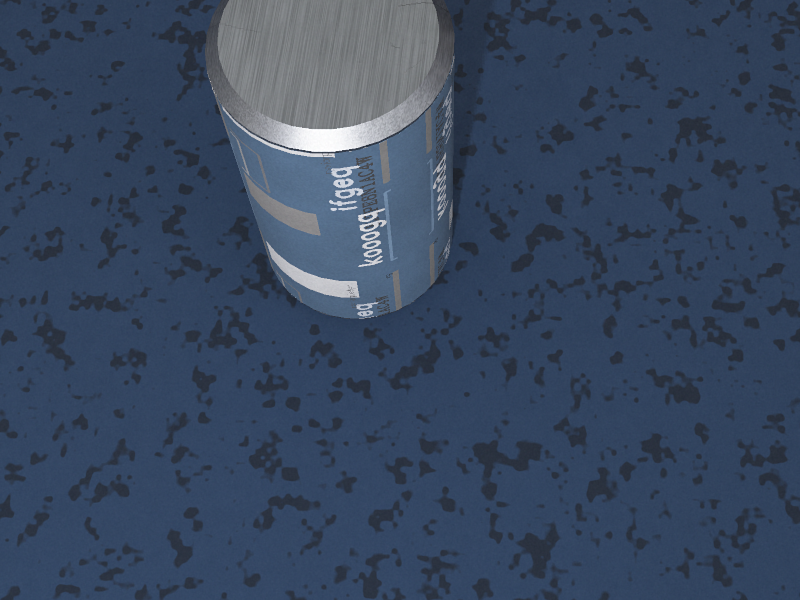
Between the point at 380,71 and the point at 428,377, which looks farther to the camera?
the point at 428,377

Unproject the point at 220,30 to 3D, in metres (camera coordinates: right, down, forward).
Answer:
(-0.047, -0.071, 0.305)

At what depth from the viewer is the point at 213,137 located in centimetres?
43.4

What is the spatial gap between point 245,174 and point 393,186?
4.5 centimetres

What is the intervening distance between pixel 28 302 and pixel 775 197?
0.268m

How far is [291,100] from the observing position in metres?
0.296

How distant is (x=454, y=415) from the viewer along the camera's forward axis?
389 millimetres

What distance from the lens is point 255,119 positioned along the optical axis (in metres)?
0.296

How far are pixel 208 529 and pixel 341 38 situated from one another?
0.167m

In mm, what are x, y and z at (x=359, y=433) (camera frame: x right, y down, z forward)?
(-13, 44, 388)

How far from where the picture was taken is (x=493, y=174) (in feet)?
1.390

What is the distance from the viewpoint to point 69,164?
0.432 metres

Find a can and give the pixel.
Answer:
(342, 142)

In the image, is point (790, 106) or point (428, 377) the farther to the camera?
point (790, 106)

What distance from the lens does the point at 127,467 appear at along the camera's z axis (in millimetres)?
386

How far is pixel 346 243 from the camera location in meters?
0.344

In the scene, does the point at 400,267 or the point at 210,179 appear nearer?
the point at 400,267
